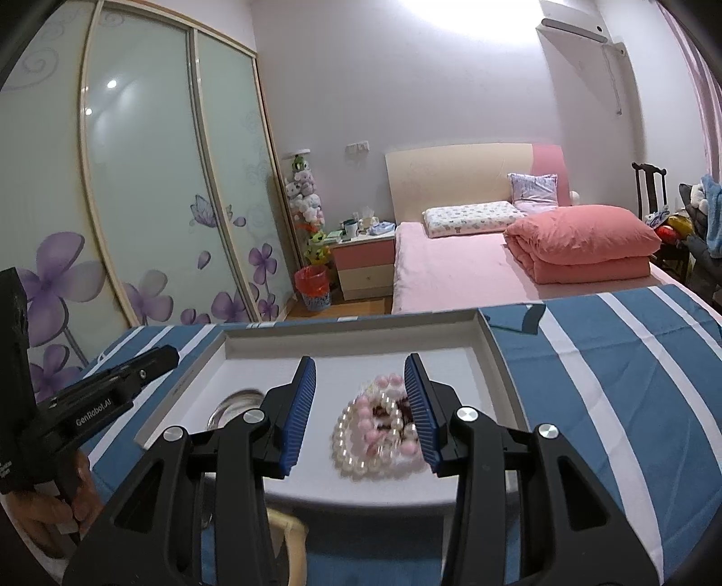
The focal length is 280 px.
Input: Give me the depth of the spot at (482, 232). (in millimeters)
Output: 1599mm.
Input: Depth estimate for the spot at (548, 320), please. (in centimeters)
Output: 28.9cm.
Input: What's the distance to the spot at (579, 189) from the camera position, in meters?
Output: 1.724m.
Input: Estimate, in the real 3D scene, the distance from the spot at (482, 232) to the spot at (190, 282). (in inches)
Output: 66.3in.
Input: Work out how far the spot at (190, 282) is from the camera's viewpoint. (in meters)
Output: 1.195m.
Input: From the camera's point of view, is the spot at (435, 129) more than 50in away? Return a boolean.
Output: True
